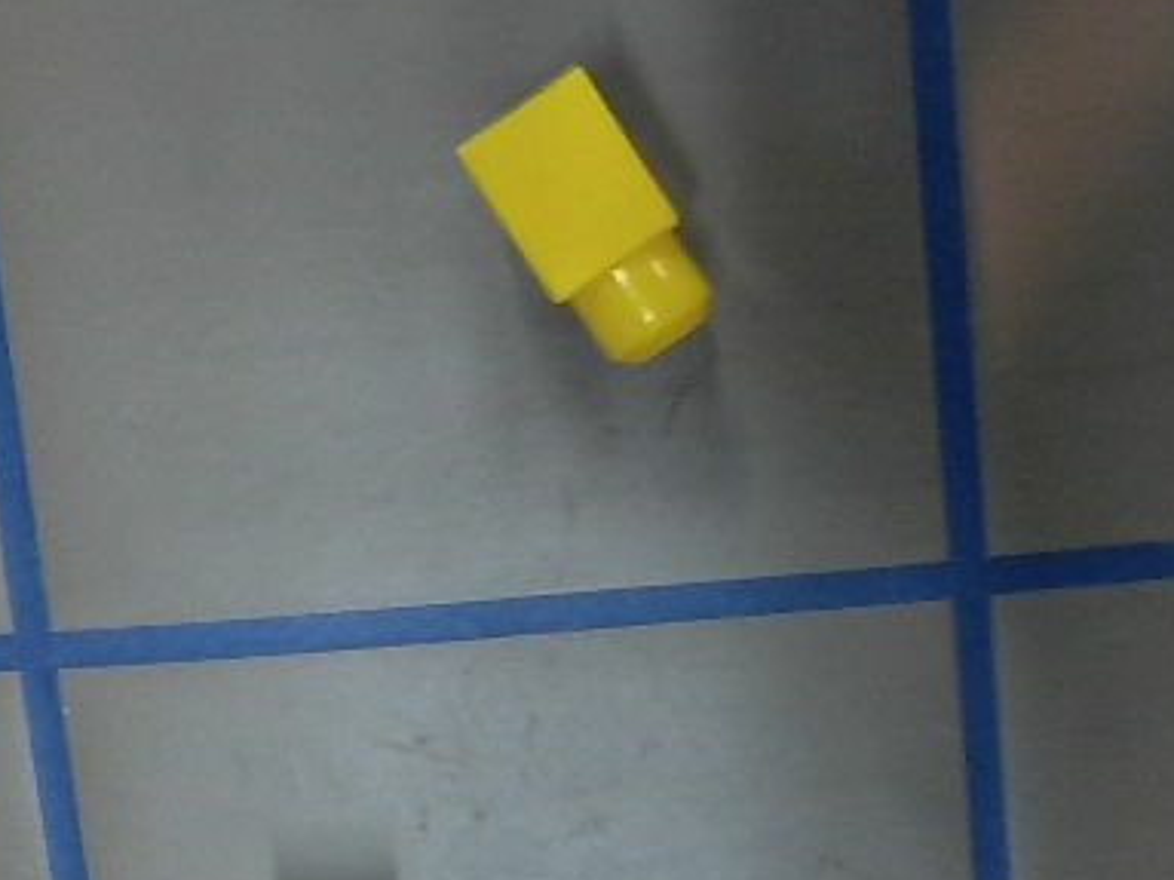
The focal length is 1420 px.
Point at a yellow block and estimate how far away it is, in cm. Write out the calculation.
Pixel: (556, 170)
Endpoints: (517, 107), (670, 344)
Size in pixels = √((670 − 517)² + (344 − 107)²) = 282 px
True size ≈ 5.7 cm
Distance = focal length × true size ÷ size in pixels = 1420 × 5.7 ÷ 282 = 28.7 cm
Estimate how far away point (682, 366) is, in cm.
35.2
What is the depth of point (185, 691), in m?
0.364
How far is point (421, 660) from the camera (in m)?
0.363
